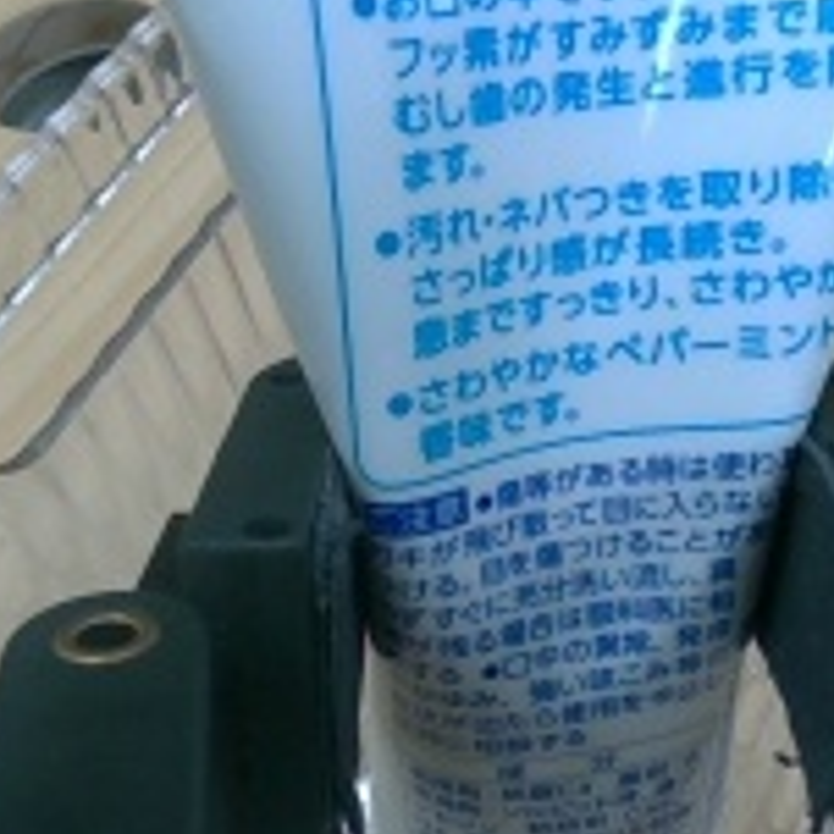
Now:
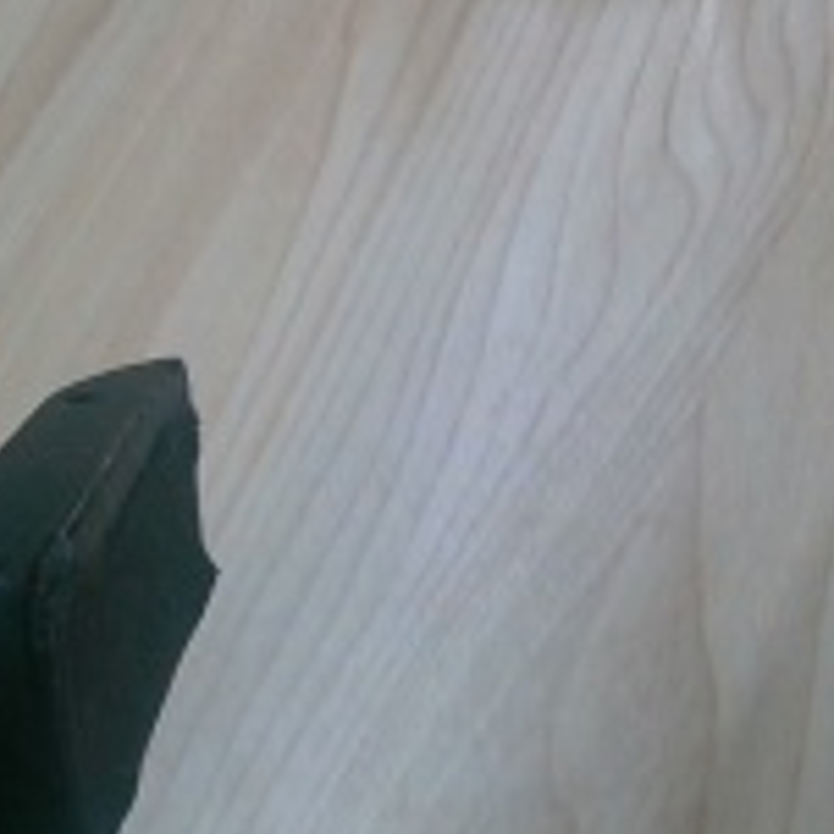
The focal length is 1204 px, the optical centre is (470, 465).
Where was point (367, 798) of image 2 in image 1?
out of view
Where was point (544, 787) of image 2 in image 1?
out of view
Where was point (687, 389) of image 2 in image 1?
out of view
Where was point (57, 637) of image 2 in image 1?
on the gripper
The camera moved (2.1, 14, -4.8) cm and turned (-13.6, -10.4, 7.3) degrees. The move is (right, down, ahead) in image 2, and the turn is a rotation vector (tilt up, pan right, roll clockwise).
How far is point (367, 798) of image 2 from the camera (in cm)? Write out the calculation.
Match in image 1: out of view, so can't triangulate
Depth by eye ~ 18.1 cm
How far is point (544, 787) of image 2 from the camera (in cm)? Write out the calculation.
Match in image 1: out of view, so can't triangulate
Depth by eye ~ 17.4 cm
